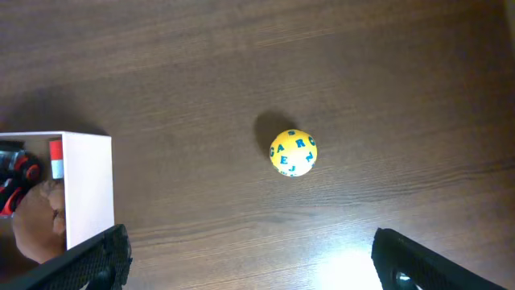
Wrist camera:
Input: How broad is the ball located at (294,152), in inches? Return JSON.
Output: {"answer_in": 2.5}
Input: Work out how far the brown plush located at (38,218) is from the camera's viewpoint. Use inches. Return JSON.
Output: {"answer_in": 12.7}
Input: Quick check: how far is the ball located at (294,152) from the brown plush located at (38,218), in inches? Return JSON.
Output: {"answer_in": 13.1}
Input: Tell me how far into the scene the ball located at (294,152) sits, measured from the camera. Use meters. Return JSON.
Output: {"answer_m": 0.342}
